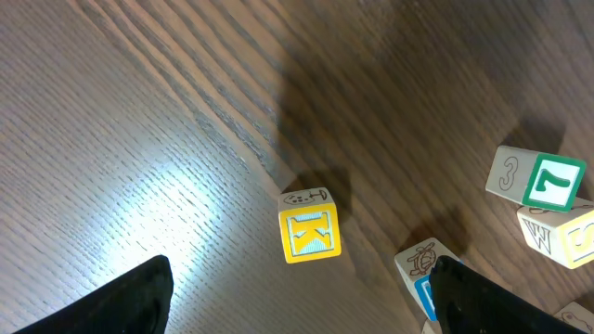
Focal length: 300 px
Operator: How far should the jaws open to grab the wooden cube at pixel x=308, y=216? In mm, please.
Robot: 29 mm.
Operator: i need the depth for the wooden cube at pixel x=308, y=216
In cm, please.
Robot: 15.4 cm.
